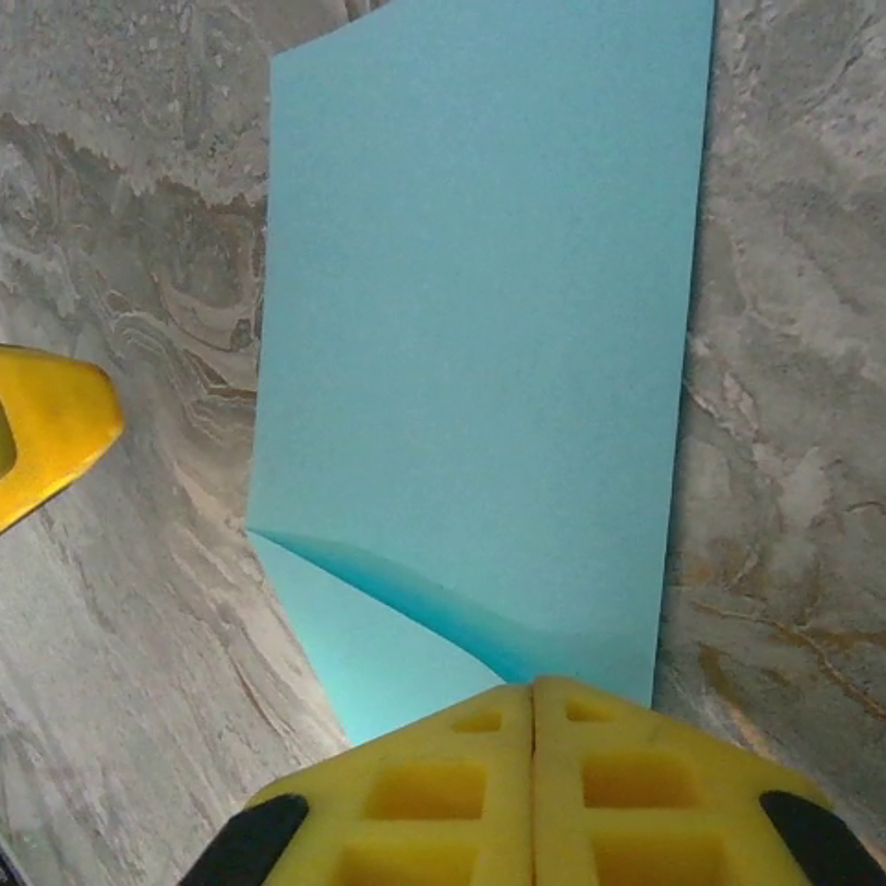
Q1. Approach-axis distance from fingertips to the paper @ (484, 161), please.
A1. 5.4 cm

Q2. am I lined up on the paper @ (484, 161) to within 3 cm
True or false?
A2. False

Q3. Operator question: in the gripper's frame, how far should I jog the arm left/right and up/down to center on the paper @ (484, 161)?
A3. Left: 0.8 cm; up: 6.4 cm

